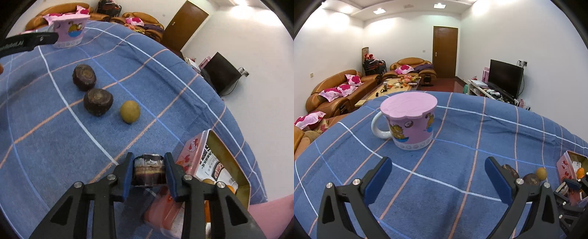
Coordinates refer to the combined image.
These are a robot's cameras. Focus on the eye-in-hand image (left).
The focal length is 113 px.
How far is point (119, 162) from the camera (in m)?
0.118
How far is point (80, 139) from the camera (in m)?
0.109
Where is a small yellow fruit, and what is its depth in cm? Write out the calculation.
Position in the image: (130, 111)
Endpoints: (130, 100), (130, 123)
Size in pixels = 123 - 100 = 23 px
True size: about 3.0 cm
Depth = focal length * true size / size in pixels = 113 * 3.0 / 23 = 14.7 cm
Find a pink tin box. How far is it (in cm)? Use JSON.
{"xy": [191, 149], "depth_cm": 14.3}
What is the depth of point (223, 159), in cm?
16.9
